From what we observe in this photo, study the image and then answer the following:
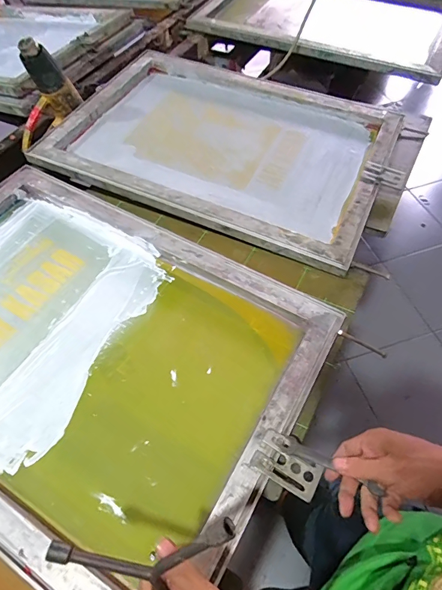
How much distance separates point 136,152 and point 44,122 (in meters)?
0.364

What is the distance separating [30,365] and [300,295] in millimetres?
433

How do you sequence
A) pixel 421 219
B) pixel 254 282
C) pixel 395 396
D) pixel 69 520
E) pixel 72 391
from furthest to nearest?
pixel 421 219
pixel 395 396
pixel 254 282
pixel 72 391
pixel 69 520

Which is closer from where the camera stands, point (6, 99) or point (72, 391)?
point (72, 391)

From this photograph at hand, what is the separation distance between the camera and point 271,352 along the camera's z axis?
0.571 meters

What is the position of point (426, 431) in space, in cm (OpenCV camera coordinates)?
(77.0, 51.2, 140.3)

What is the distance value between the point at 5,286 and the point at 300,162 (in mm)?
635

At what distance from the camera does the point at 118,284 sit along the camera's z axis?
0.643 metres

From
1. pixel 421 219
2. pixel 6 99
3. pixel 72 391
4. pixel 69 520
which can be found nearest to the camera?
pixel 69 520

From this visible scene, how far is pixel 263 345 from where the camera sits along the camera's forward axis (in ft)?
1.897

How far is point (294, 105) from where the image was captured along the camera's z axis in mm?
949

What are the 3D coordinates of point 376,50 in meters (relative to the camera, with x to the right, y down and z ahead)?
(0.682, -1.072, 1.640)

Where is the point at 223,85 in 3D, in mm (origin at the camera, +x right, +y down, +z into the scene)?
(7, -561, 1001)

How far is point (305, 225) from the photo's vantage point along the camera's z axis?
743mm

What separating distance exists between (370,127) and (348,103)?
87 mm

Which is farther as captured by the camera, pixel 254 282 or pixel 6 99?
pixel 6 99

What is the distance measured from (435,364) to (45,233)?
60.11 inches

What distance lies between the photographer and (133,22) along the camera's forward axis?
1.269m

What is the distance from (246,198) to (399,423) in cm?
114.0

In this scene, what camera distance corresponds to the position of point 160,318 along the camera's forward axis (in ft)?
1.989

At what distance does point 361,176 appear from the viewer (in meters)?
0.760

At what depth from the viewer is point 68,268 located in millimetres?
678
